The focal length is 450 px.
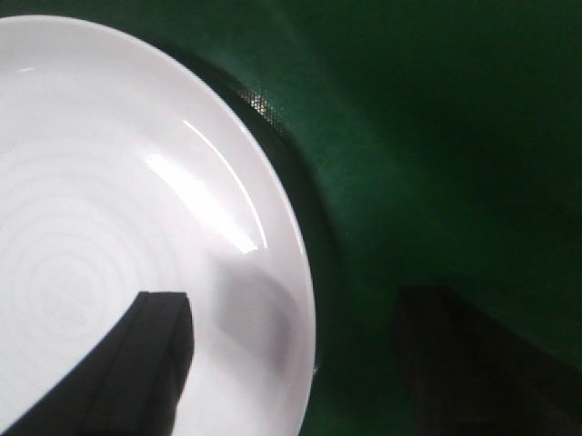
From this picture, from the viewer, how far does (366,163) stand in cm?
14.1

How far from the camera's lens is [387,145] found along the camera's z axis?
13.9 cm

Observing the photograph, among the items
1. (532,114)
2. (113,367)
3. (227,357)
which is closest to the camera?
(113,367)

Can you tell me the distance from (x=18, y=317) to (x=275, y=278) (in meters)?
0.100

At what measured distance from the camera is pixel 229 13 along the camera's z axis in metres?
0.146

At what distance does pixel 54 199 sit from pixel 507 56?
155 mm

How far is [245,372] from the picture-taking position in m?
0.149

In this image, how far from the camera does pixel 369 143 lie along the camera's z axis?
14.0 cm

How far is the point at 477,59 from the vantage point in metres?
0.132

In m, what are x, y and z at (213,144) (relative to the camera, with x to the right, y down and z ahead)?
(-0.024, -0.019, 0.142)

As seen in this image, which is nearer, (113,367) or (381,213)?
(113,367)

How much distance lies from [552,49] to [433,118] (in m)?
0.037

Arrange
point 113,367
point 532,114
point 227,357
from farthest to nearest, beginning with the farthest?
point 227,357 → point 532,114 → point 113,367

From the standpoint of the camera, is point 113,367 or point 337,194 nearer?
point 113,367

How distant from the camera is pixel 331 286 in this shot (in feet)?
0.478

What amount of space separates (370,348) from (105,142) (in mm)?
112

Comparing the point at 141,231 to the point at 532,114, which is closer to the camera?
the point at 532,114

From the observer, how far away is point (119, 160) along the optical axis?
0.153m

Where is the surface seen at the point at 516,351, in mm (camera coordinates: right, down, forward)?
(43, 28, 85)

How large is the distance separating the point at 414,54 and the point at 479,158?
0.037 m

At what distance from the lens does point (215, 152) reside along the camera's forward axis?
0.143 metres

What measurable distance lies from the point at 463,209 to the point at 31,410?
117 millimetres

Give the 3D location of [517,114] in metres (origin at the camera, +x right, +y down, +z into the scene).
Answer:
(0.066, -0.026, 0.131)
